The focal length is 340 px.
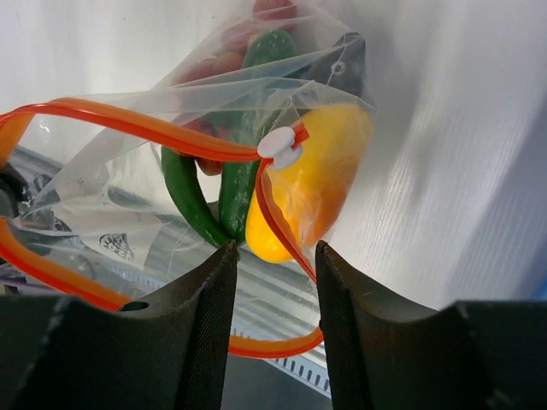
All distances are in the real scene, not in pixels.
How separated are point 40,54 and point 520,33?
602 millimetres

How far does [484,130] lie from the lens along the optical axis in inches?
10.23

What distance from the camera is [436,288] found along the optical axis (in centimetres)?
31.3

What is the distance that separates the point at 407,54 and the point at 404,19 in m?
0.03

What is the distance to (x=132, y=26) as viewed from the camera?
15.87 inches

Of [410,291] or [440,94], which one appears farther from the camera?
[410,291]

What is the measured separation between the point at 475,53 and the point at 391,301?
25.0 centimetres

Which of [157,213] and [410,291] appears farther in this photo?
[157,213]

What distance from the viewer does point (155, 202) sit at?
18.76 inches

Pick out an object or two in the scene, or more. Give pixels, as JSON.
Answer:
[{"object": "yellow pepper", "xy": [320, 175]}, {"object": "green pepper", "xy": [184, 192]}]

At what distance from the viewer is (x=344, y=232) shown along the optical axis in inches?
13.54

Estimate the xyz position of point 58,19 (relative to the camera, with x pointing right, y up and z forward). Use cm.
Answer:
(-29.5, 23.6, 46.5)

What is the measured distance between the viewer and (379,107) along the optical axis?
0.29m

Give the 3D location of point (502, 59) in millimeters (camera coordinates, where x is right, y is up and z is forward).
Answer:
(171, 97, 244)

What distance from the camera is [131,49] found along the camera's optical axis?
414mm

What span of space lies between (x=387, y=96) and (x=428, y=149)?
58mm

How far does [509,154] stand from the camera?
25.6 cm

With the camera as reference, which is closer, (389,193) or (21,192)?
(21,192)
